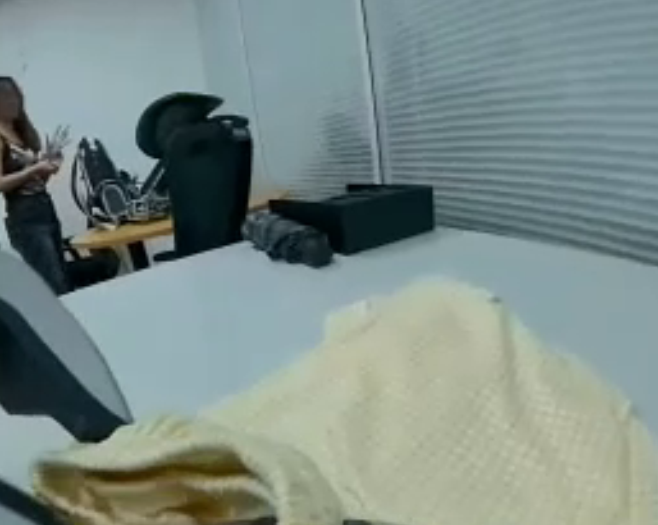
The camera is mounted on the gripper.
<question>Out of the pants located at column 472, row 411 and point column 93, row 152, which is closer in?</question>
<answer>Weighing the pants located at column 472, row 411 against point column 93, row 152 for camera distance, the nearer is the pants located at column 472, row 411.</answer>
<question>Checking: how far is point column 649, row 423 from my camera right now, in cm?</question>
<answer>From the lens, point column 649, row 423 is about 17.3 centimeters away.</answer>
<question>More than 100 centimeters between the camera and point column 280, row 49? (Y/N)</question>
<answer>Y</answer>
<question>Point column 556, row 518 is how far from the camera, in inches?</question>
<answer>The depth of point column 556, row 518 is 4.7 inches.</answer>
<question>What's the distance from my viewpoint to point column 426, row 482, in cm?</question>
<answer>The distance between the lens and point column 426, row 482 is 15.3 centimeters.</answer>
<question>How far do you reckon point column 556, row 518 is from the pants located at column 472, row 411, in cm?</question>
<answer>In the real scene, point column 556, row 518 and the pants located at column 472, row 411 are separated by 7.8 centimeters, point to point.</answer>
